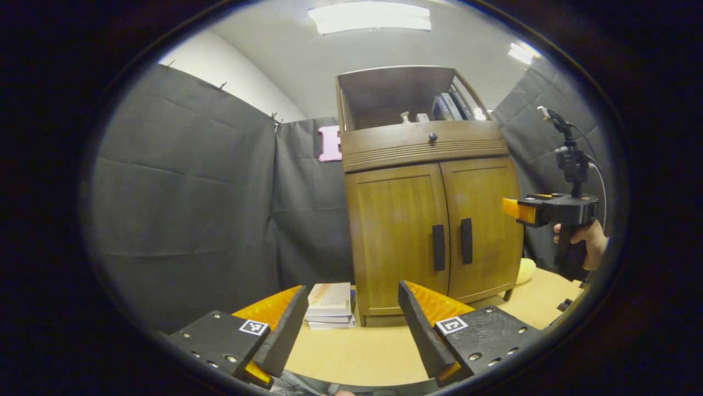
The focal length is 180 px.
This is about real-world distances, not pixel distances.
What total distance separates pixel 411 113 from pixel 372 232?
86.6cm

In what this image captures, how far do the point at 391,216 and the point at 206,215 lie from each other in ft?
2.971

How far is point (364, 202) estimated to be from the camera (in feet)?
1.734

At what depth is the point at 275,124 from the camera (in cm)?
142.3

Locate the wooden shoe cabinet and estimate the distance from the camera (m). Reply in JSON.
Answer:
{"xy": [423, 148], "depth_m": 0.507}

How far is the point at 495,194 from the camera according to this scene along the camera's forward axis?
0.419 metres

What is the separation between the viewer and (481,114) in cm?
49.3

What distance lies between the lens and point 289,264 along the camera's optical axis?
1.118m

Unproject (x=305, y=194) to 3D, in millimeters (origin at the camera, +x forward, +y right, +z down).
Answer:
(1217, -313, -49)

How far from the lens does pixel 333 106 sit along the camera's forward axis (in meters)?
2.184

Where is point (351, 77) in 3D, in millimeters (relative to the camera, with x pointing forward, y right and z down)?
(704, 8, -722)

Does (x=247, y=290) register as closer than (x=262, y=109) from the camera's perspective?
Yes

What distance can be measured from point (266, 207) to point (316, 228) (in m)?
0.392

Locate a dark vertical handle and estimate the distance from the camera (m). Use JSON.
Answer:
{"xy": [438, 247], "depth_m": 0.438}

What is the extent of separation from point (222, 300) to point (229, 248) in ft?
1.154

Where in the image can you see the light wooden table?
(351,352)

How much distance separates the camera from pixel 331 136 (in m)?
1.345

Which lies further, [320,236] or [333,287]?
[320,236]

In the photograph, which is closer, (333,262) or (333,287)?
(333,287)

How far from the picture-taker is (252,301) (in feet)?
2.551
